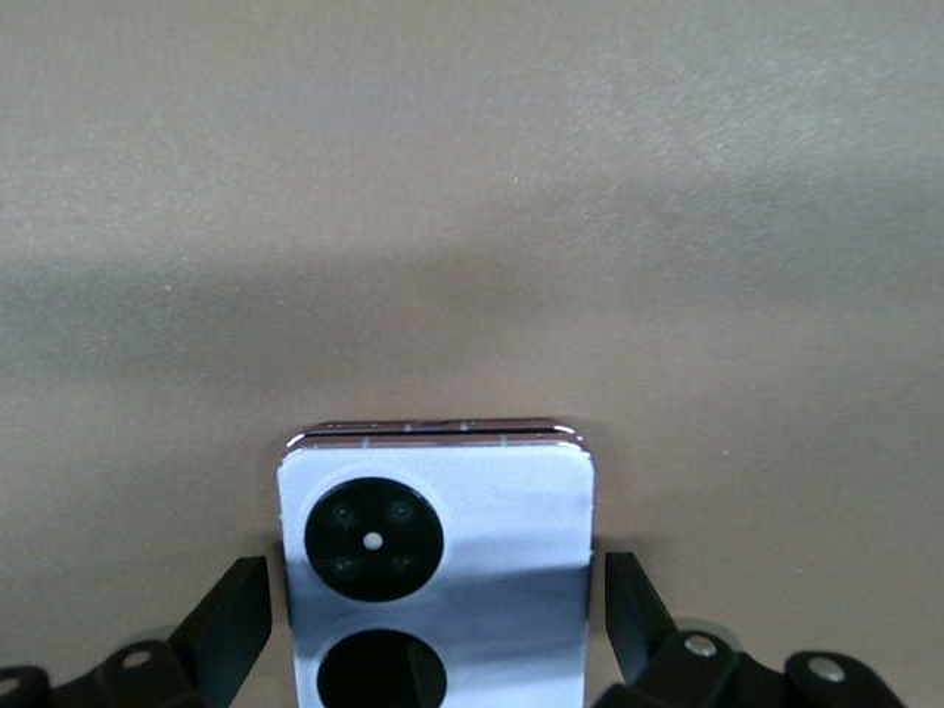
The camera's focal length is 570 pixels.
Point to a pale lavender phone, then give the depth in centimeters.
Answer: [438, 545], 13.3 cm
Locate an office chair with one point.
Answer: Not visible
